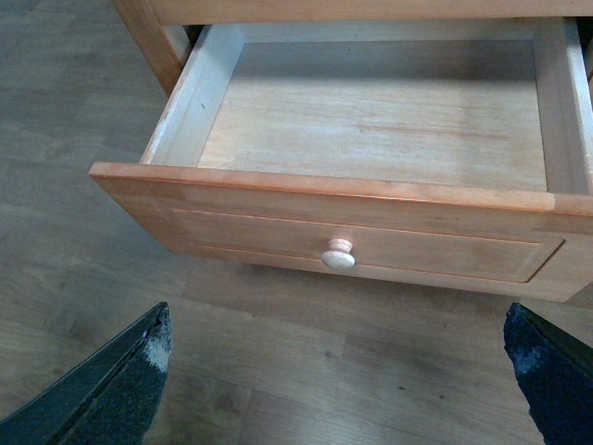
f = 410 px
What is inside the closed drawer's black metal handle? The handle is a pale round knob, and the drawer is open.
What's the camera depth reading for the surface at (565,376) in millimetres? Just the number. 79
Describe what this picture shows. An empty wooden drawer is pulled open above a greyish-brown wood-look floor, with the dark tips of a gripper at the lower corners.
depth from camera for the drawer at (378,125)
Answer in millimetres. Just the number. 407
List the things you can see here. Wooden drawer, round knob, wood-look floor, gripper fingers
